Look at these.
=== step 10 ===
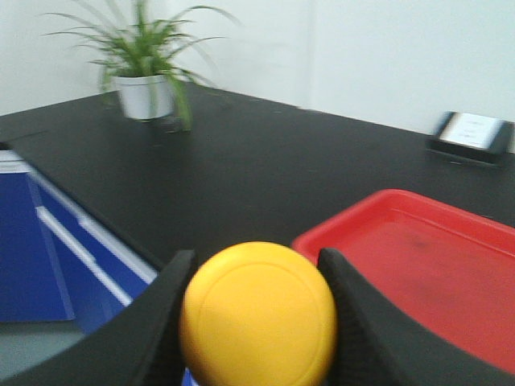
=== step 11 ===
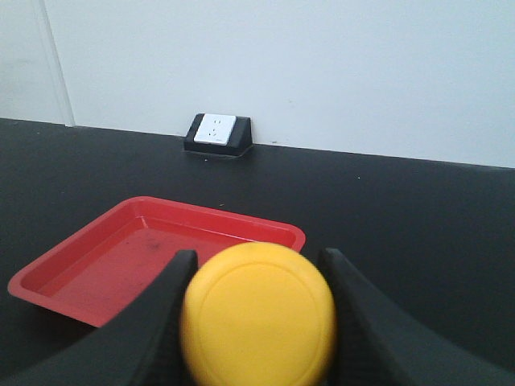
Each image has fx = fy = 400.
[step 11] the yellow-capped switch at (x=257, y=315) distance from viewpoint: 9.3cm
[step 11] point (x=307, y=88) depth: 89.8cm
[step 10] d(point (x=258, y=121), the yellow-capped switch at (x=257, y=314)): 110.4cm
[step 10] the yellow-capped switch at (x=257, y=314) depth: 9.5cm
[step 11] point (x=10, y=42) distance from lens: 114.6cm
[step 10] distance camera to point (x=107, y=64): 120.8cm
